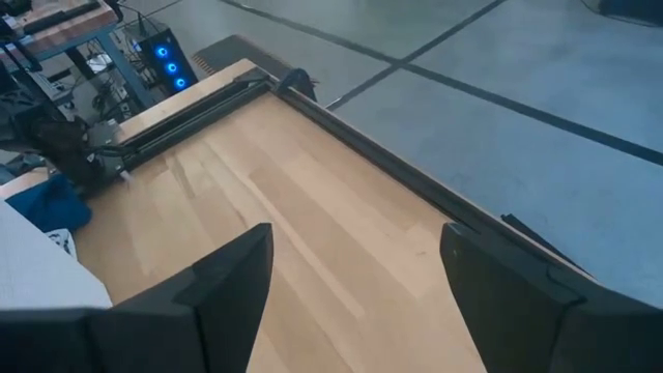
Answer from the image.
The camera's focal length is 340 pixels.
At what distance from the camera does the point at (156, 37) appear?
The camera is 2.23 metres from the point at (156, 37).
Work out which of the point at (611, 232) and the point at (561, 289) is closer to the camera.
Pretty sure it's the point at (561, 289).
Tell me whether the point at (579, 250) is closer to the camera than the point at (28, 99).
No
